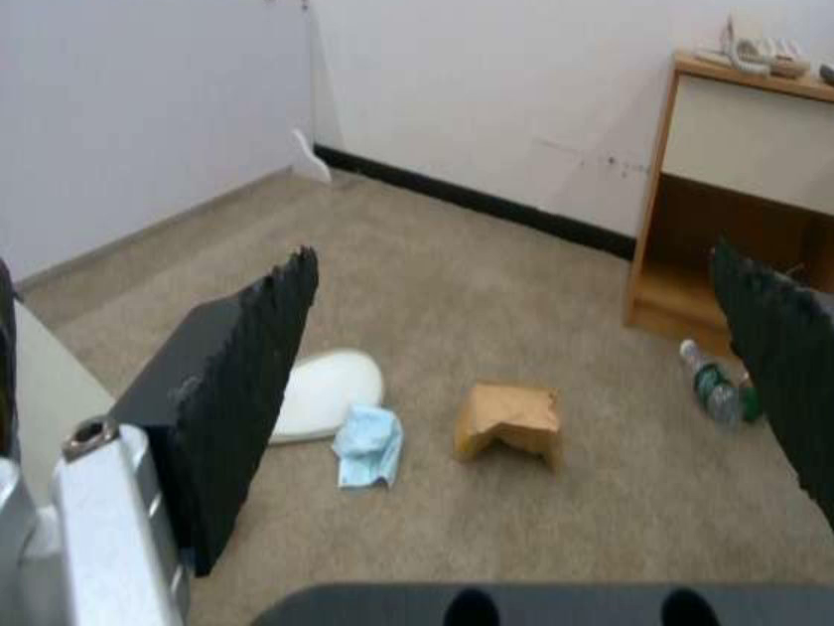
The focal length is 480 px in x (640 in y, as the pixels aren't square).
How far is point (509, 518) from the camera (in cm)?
66.3
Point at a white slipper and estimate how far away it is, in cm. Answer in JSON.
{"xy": [328, 391], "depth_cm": 75.1}
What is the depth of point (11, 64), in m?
0.835
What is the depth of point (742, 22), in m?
1.069
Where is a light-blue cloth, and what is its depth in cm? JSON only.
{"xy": [369, 442], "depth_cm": 69.1}
